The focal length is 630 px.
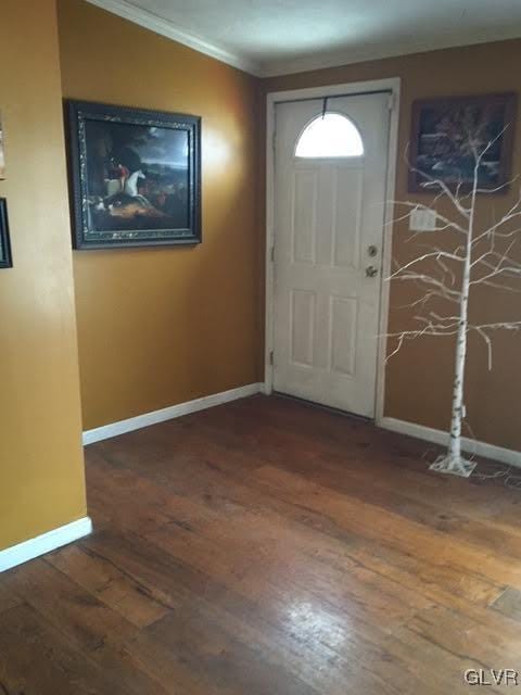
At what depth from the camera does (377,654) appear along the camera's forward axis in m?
2.01

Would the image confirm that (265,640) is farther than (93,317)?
No

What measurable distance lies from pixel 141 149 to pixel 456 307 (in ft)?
6.41

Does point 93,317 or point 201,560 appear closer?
point 201,560

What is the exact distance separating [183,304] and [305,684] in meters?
2.53

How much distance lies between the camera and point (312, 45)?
354cm

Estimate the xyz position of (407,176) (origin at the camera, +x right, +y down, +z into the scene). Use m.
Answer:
(0.82, -0.95, 3.53)

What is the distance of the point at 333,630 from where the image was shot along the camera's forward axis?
212cm

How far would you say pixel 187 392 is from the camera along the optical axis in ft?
13.5

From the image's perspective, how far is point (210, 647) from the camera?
2.04 metres

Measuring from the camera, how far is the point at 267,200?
423 cm

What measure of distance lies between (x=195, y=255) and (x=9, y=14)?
77.9 inches

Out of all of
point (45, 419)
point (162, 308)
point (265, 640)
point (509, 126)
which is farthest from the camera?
point (162, 308)

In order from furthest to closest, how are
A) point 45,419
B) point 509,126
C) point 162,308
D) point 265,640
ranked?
point 162,308 → point 509,126 → point 45,419 → point 265,640

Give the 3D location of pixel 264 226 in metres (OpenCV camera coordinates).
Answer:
(0.03, -0.82, 4.29)

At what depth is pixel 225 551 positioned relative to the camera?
2588mm

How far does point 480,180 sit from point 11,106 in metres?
2.26

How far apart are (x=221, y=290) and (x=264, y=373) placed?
28.1 inches

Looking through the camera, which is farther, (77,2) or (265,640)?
(77,2)

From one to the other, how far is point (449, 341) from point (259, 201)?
5.29 ft

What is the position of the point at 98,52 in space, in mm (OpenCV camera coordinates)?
(-839, -1524, 3266)

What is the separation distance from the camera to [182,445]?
3.63 m

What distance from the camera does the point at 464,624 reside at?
2154mm
